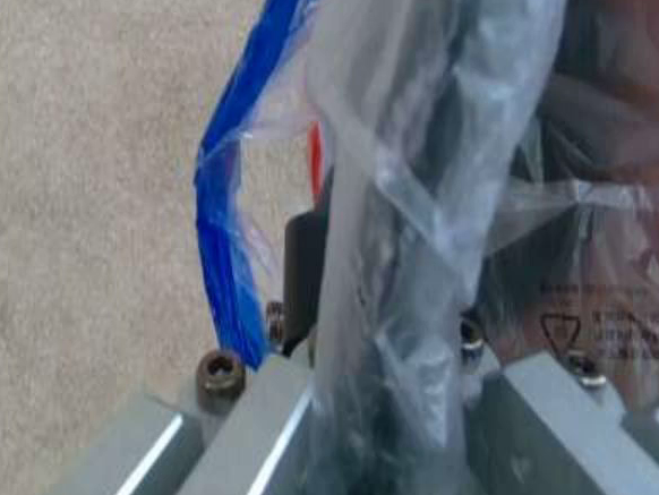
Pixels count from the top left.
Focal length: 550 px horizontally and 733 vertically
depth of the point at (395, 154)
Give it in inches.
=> ~2.9 in
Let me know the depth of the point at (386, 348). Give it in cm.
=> ~7.9 cm
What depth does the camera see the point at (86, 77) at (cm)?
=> ~39.9 cm
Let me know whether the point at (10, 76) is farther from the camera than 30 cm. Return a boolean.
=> true
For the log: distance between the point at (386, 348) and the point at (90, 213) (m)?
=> ~0.387 m
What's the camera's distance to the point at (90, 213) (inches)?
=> ~16.3 in
